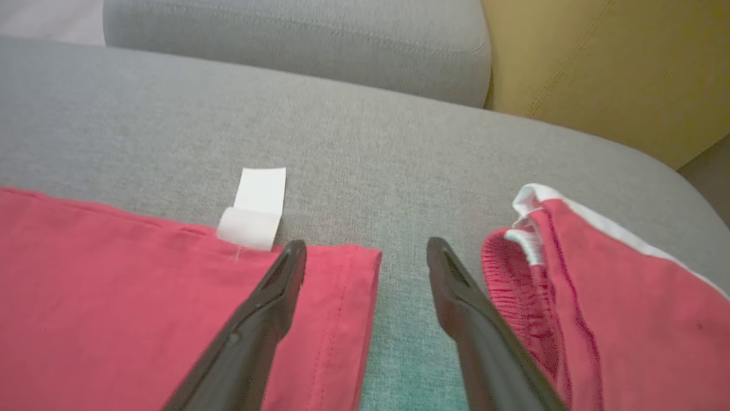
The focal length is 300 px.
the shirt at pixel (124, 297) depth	124mm
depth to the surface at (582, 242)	128mm
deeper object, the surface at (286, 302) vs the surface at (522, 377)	the surface at (286, 302)
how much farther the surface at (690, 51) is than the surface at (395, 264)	157mm
